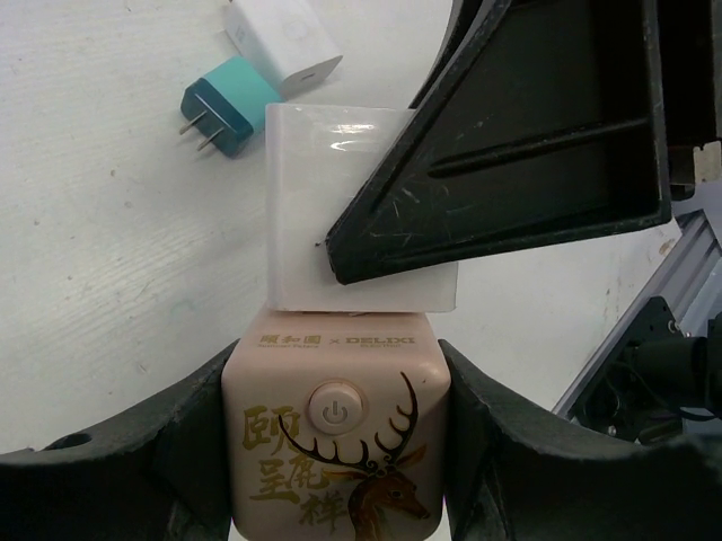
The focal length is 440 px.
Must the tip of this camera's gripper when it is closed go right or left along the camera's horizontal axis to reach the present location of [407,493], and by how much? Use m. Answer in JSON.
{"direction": "right", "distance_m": 0.018}

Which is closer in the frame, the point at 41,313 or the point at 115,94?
the point at 41,313

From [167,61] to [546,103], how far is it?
244mm

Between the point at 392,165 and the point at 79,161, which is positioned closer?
the point at 392,165

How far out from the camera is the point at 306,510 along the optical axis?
10.4 cm

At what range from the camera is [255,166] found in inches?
10.95

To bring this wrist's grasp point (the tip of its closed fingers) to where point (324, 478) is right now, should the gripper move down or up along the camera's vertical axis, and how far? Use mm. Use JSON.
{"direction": "down", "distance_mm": 24}

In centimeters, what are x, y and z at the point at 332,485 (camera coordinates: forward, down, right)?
(10.4, 5.0, -0.9)

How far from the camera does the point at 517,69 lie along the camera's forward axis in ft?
0.332

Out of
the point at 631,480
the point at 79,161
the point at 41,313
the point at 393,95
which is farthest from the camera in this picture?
the point at 393,95

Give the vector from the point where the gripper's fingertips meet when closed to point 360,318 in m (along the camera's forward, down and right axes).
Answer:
(-0.021, -0.012, 0.006)

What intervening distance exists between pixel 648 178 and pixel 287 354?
3.61 inches

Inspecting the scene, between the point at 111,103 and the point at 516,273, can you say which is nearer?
the point at 111,103

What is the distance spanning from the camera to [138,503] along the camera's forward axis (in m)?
0.070

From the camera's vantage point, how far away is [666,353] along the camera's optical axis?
15.61 inches

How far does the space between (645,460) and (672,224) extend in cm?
62.3

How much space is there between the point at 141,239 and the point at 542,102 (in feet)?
0.697

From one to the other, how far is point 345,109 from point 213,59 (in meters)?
0.211

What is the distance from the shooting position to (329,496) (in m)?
0.104

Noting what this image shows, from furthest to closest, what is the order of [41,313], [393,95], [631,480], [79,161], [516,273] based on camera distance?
[516,273]
[393,95]
[79,161]
[41,313]
[631,480]

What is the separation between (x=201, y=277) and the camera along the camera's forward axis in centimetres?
24.9

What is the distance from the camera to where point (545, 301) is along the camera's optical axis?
39.6cm

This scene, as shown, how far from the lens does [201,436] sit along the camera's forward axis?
0.319ft

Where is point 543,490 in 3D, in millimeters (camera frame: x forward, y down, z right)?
(60, 30, 24)

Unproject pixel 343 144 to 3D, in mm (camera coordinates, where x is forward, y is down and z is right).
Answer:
(114, -34, -6)

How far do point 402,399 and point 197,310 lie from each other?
17.5 centimetres

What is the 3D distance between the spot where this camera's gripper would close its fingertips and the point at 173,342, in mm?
130
